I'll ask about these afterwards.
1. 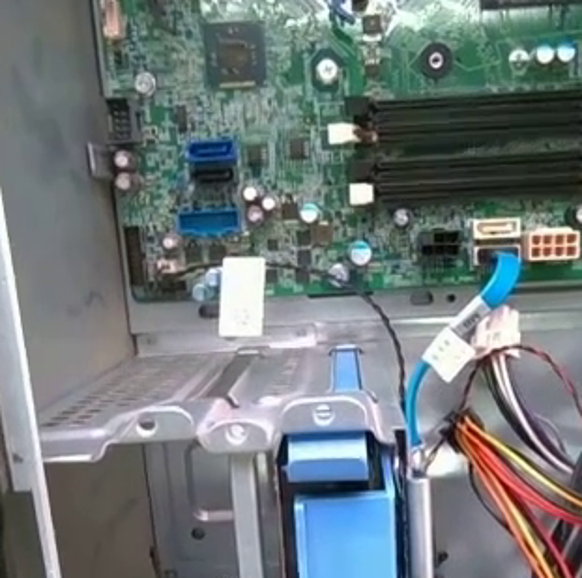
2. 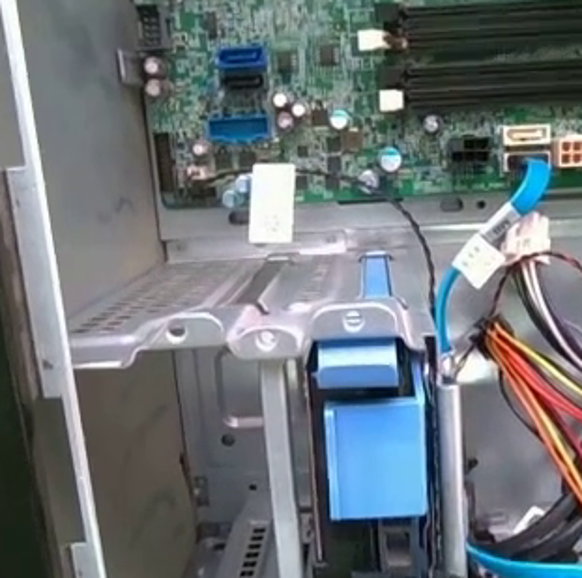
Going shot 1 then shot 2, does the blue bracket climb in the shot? yes
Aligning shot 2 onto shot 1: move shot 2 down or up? down
